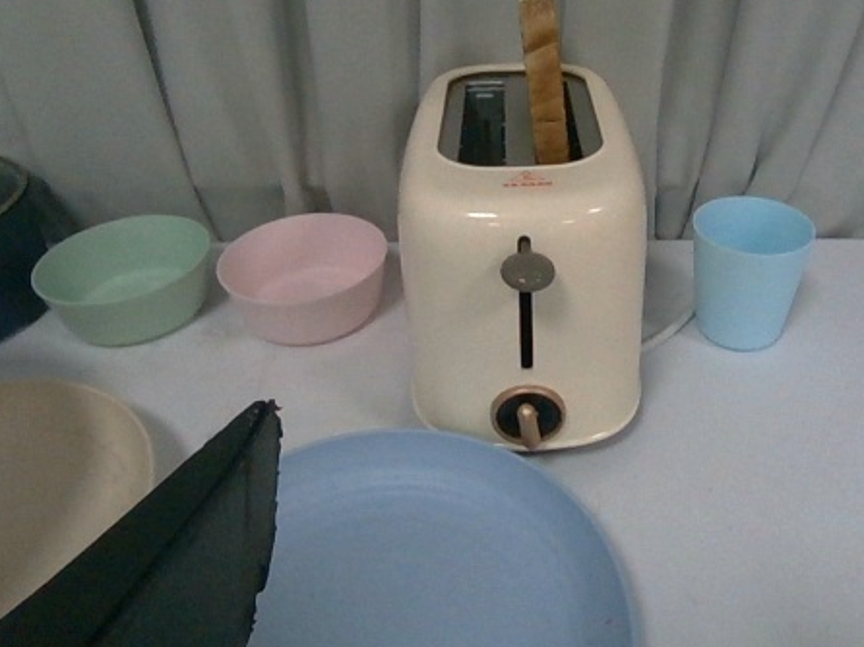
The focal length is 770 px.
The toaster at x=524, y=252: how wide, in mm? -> around 123 millimetres
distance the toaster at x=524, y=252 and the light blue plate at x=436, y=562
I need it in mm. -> around 159 millimetres
